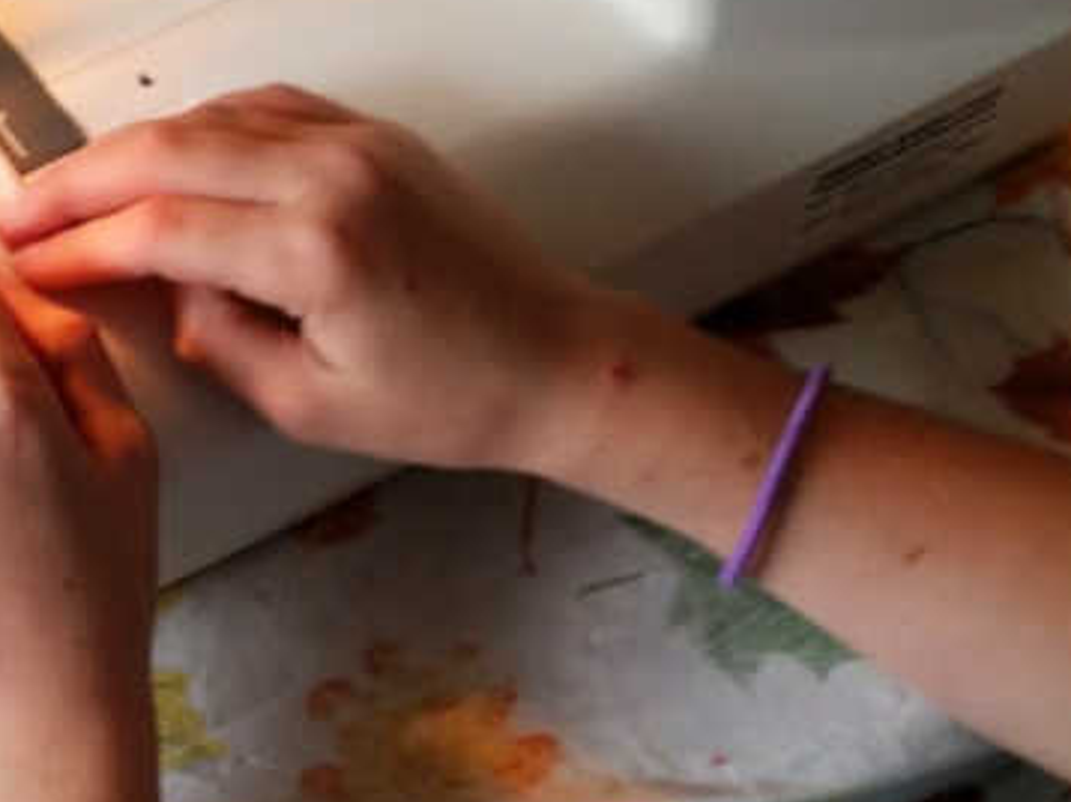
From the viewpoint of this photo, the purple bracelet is 91.0 cm away.
